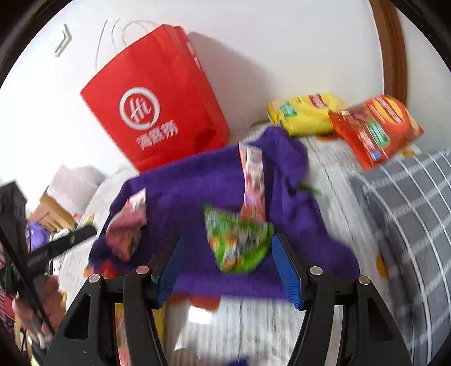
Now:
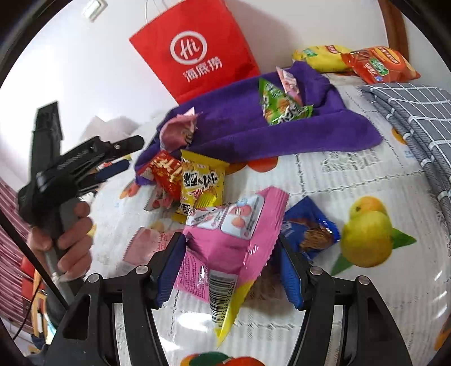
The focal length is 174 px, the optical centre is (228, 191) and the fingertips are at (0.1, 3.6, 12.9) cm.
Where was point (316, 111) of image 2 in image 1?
[282, 227]
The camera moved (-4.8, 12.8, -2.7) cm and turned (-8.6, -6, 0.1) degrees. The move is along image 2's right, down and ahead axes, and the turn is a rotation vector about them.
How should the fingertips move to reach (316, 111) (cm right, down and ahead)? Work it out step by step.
In image 1: (282, 227)
Lens distortion: too large to triangulate
Estimated depth ~ 19.7 cm
Right of the camera ~ 12.0 cm
Down from the camera ~ -11.0 cm
From the fingertips = (right, down, depth) - fingertips = (12.0, -11.0, 19.7) - (0.1, 3.6, 12.9) = (11.9, -14.6, 6.8) cm
Is that point where the fingertips would close? no
